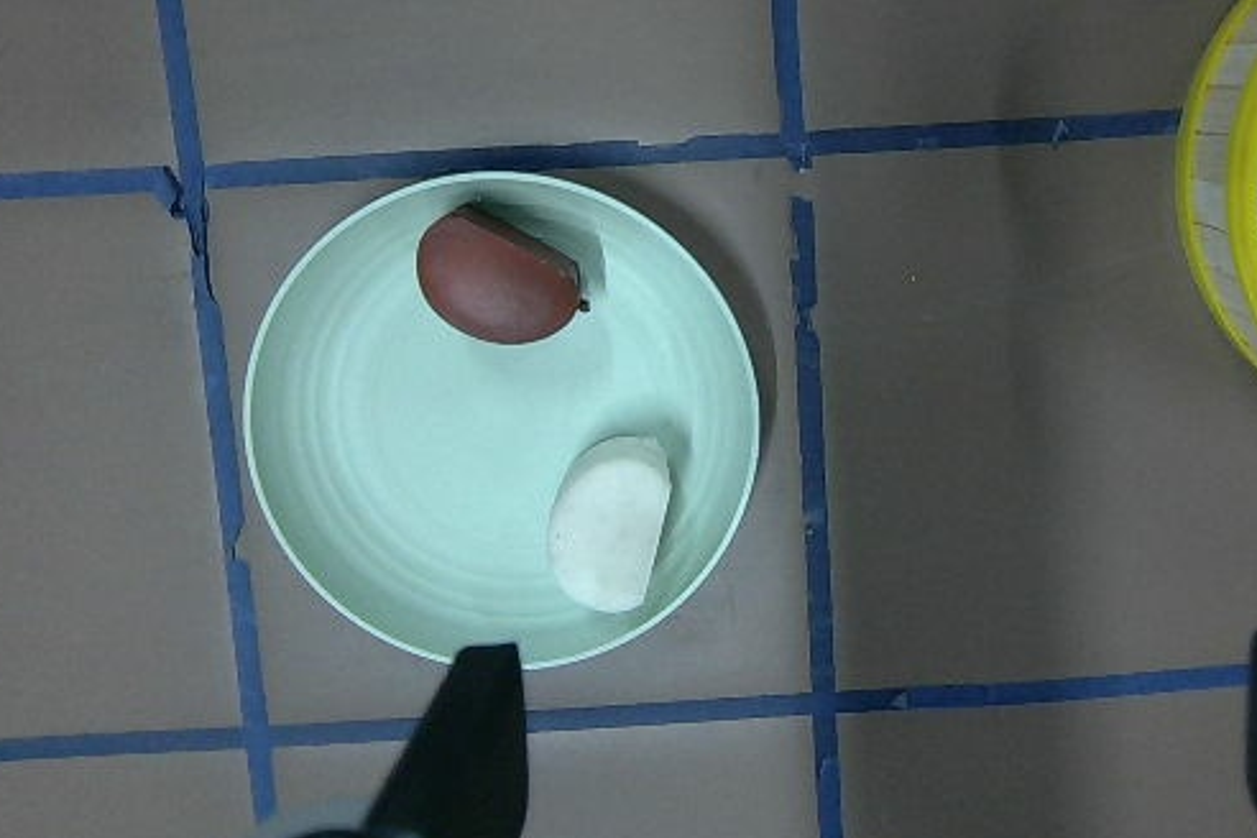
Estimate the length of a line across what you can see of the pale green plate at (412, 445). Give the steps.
True span ≈ 20.0 cm
Opposite edges: (246, 420), (757, 420)
Span in pixels = 757 − 246 = 511 px
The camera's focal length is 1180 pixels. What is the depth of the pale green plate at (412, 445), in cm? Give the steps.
Depth = focal length × true span / span in pixels = 1180 × 20.0 / 511 = 46.2 cm
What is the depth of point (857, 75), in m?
0.477
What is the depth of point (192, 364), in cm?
48.6
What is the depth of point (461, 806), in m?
0.119
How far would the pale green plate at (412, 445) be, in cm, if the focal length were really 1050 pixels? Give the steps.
Depth = focal length × true span / span in pixels = 1050 × 20.0 / 511 = 41.1 cm
